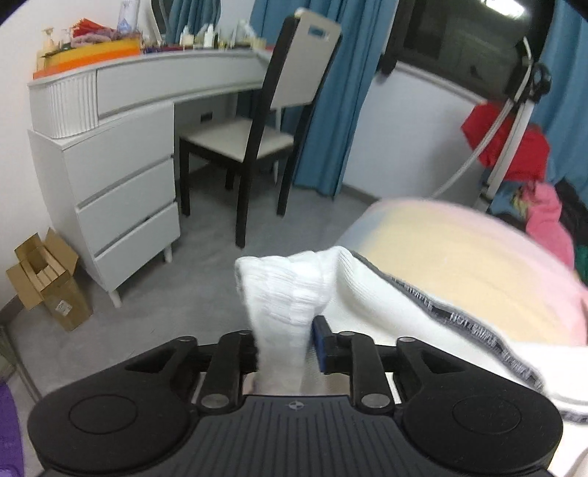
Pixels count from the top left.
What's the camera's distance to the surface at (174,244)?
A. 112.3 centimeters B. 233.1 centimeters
A. 112.3 centimeters
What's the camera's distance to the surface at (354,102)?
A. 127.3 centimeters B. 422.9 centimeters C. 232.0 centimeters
A. 127.3 centimeters
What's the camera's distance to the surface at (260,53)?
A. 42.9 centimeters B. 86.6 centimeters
B. 86.6 centimeters
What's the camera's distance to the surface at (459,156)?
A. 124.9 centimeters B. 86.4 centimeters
A. 124.9 centimeters
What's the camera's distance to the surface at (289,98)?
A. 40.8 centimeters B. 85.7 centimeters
B. 85.7 centimeters
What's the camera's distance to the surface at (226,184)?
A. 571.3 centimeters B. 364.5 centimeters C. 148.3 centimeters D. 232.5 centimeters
C. 148.3 centimeters
